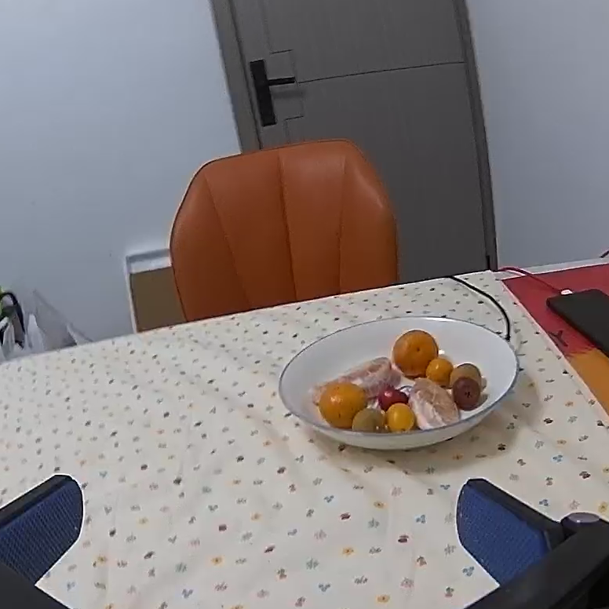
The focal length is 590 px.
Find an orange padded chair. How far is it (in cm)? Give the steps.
Position in the image: (286, 228)
Edges: (169, 245), (391, 205)
Apparent span = √((391 − 169)² + (245 − 205)²) = 226 px
Physical span ≈ 46.7 cm
Distance = focal length × physical span / apparent span = 590 × 46.7 / 226 = 121.9 cm
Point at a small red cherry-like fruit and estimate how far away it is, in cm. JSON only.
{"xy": [392, 399], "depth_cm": 48.1}
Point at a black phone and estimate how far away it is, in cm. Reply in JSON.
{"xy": [608, 326], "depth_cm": 53.9}
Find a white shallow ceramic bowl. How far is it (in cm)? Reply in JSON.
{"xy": [500, 348], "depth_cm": 49.7}
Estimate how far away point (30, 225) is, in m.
2.127
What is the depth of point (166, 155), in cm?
203.6
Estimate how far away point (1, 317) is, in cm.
205.4
